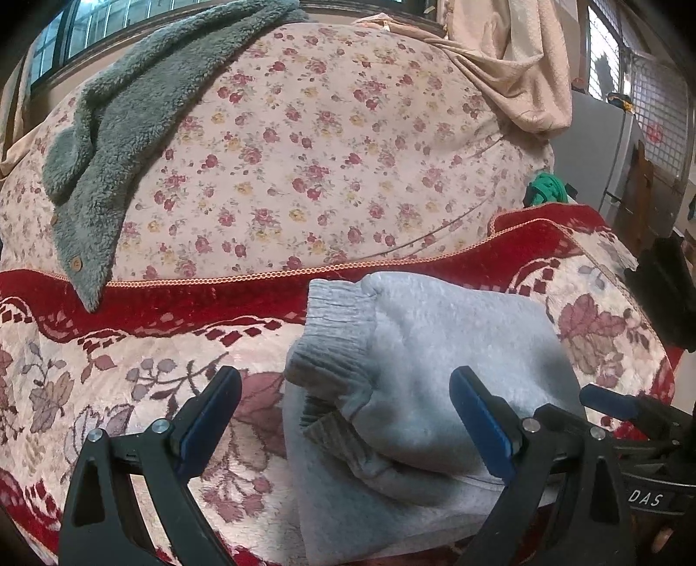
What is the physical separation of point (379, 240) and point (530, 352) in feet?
1.105

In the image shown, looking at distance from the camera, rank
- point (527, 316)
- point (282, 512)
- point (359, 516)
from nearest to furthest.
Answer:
point (359, 516) → point (282, 512) → point (527, 316)

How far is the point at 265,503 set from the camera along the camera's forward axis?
6.64 inches

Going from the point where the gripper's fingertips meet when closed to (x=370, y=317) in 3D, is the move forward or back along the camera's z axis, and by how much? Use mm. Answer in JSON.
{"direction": "forward", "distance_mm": 52}

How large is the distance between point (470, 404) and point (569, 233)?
0.569 m

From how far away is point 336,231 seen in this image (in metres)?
0.451

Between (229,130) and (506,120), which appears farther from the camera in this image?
(506,120)

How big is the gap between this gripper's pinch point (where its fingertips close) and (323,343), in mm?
32

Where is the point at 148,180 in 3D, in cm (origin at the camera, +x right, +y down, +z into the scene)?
(-36.3, -20.6, 35.8)

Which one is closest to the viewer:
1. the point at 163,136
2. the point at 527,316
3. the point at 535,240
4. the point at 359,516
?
the point at 359,516

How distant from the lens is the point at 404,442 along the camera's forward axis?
0.388 ft

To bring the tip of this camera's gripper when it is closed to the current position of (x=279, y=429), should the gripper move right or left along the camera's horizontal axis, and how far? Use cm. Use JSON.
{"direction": "left", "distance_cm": 6.6}

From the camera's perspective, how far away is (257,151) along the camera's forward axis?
0.397m

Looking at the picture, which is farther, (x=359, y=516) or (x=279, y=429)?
(x=279, y=429)

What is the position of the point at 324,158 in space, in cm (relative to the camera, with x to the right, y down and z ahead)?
(-3.9, -24.0, 43.5)

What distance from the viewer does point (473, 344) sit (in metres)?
0.178

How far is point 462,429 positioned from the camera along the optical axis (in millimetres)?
123

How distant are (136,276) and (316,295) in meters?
0.401

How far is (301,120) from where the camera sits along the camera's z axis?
0.404 meters

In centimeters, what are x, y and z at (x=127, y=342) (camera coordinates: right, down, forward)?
(-34.2, 7.9, 30.8)

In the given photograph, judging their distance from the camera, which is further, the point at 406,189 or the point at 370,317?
the point at 406,189

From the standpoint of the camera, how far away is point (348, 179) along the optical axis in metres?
0.453

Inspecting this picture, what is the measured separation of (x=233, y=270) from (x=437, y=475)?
1.342ft

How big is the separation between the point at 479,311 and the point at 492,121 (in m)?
0.593

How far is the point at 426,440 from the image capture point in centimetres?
11.9

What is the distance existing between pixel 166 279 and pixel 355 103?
1.538 ft

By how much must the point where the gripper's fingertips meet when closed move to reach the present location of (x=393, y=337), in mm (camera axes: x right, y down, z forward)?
(32, -4, 46)
